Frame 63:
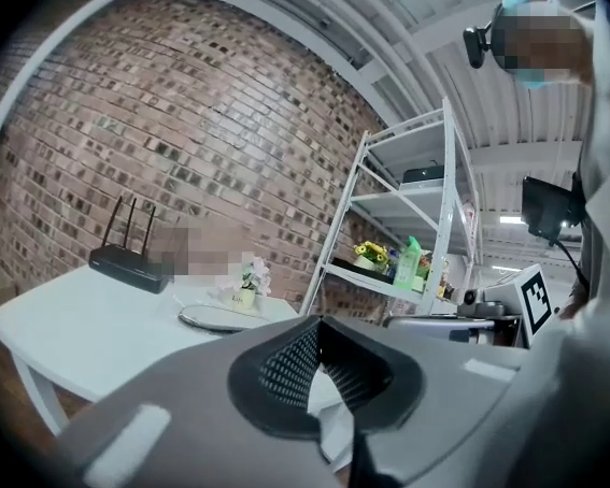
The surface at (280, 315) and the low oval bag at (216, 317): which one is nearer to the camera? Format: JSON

{"result": "low oval bag at (216, 317)"}

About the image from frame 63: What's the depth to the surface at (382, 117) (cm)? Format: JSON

{"result_cm": 111.6}

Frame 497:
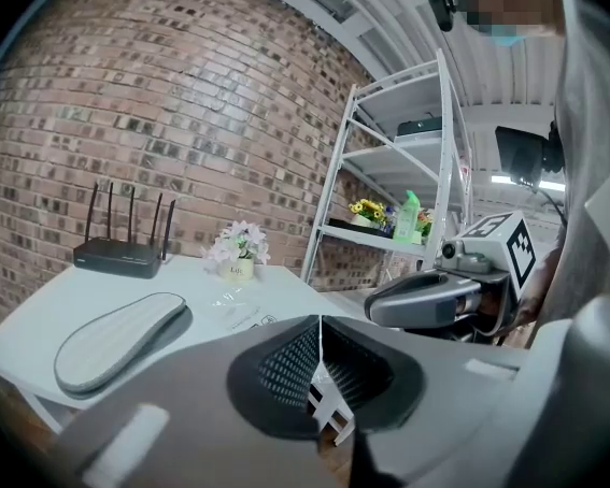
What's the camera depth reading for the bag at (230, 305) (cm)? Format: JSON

{"result_cm": 38.5}

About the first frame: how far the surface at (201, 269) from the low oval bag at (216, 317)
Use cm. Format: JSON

{"result_cm": 31.0}

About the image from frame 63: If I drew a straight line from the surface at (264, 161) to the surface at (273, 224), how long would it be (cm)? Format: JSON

{"result_cm": 31.5}

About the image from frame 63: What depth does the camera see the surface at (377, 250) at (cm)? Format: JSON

{"result_cm": 80.4}

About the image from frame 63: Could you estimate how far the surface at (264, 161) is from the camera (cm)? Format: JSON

{"result_cm": 73.6}

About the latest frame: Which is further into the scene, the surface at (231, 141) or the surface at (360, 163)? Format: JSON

{"result": "surface at (360, 163)"}

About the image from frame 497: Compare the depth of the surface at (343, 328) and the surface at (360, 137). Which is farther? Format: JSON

{"result": "surface at (360, 137)"}

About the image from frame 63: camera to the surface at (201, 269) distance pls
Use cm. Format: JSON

{"result_cm": 66.0}

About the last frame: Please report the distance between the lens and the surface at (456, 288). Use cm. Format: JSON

{"result_cm": 10.1}

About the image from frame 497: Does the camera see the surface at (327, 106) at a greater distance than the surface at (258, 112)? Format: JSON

{"result": true}

